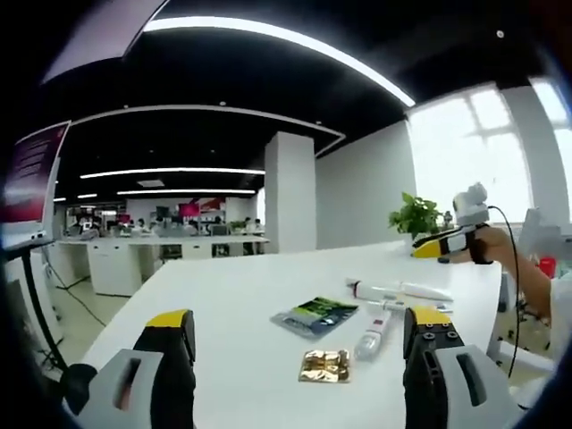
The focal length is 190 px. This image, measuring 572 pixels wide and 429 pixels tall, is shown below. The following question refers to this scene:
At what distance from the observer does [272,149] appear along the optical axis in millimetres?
3232

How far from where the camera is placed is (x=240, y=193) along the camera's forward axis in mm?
5503

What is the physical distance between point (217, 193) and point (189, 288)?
555.2 centimetres

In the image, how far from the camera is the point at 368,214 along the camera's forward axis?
3.05 m

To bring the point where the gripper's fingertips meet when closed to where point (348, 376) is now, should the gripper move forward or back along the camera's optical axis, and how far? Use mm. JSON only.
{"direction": "forward", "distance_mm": 46}

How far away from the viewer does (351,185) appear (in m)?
3.42

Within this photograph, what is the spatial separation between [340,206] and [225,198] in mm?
3500

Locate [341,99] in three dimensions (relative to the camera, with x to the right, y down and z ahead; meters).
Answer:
(0.676, -1.839, 2.266)

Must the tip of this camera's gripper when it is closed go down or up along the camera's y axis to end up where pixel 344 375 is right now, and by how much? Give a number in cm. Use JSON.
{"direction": "down", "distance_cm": 13.4}

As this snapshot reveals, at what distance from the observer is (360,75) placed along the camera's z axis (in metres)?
1.72

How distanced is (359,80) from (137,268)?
3.95 meters

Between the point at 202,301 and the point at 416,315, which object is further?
the point at 202,301

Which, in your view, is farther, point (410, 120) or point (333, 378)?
point (410, 120)

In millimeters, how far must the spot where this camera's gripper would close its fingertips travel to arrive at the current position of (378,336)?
186

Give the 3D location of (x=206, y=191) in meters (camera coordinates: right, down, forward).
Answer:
(-2.740, -1.040, 5.330)

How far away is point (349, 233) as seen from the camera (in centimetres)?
347.1

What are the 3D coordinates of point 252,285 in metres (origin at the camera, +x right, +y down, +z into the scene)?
(-0.135, 0.189, 0.562)

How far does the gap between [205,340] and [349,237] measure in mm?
3446

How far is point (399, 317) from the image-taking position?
11.91 inches

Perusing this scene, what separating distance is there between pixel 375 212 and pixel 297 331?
115.71 inches

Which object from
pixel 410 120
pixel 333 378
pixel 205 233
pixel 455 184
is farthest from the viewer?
pixel 205 233

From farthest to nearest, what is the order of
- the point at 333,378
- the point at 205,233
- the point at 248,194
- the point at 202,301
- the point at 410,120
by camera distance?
1. the point at 248,194
2. the point at 205,233
3. the point at 410,120
4. the point at 202,301
5. the point at 333,378

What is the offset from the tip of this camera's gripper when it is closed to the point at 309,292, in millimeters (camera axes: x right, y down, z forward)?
(41, 135, 373)

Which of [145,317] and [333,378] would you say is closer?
[333,378]

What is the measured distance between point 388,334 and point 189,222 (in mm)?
5057

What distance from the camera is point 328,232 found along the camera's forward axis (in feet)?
13.36

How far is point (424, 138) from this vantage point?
1.98 metres
